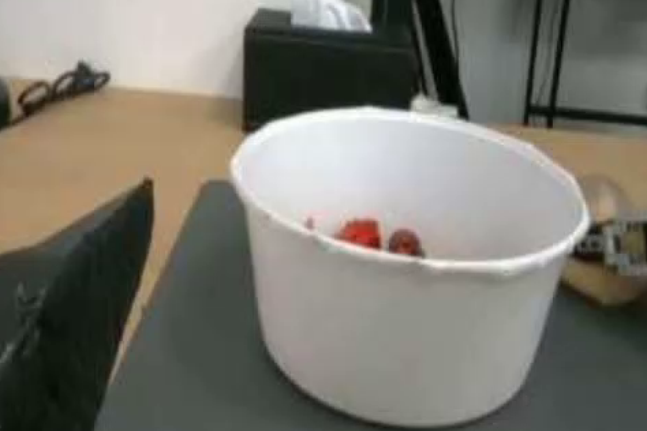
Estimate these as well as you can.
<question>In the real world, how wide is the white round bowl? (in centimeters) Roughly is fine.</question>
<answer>19 cm.</answer>
